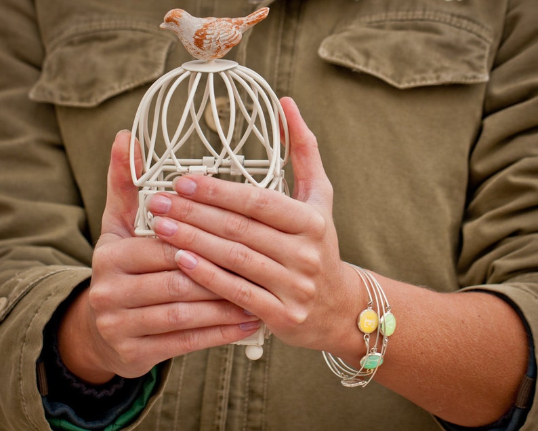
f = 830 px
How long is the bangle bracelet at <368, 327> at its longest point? close to 0.075m
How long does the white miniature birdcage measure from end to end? It's 0.207m long.
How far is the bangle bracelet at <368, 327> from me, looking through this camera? Its depth is about 0.571m.
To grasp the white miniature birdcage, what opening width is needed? 0.107m, roughly.
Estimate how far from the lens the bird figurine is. 0.537m from the camera.
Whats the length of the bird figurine Roughly 0.069m.
